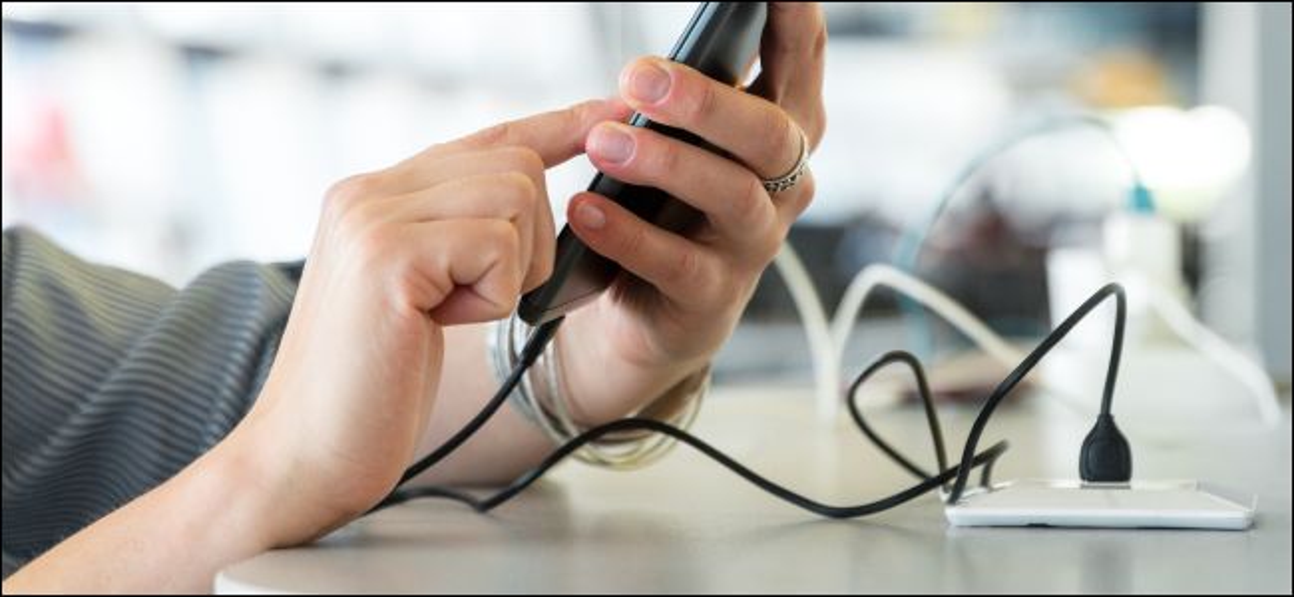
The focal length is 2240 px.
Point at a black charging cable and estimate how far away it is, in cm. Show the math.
Pixel: (1093, 452)
Edge pixels: (371, 512), (1111, 416)
Apparent size = √((1111 − 371)² + (512 − 416)²) = 746 px
Actual size ≈ 28.5 cm
Depth = focal length × actual size ÷ apparent size = 2240 × 28.5 ÷ 746 = 85.6 cm
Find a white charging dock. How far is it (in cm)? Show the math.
Pixel: (1103, 508)
Edge pixels: (948, 508), (1255, 508)
Apparent size = 1255 − 948 = 307 px
Actual size ≈ 10.8 cm
Depth = focal length × actual size ÷ apparent size = 2240 × 10.8 ÷ 307 = 78.8 cm
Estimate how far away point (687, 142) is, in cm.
88.1
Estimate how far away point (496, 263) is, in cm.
76.8
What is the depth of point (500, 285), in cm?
77.3
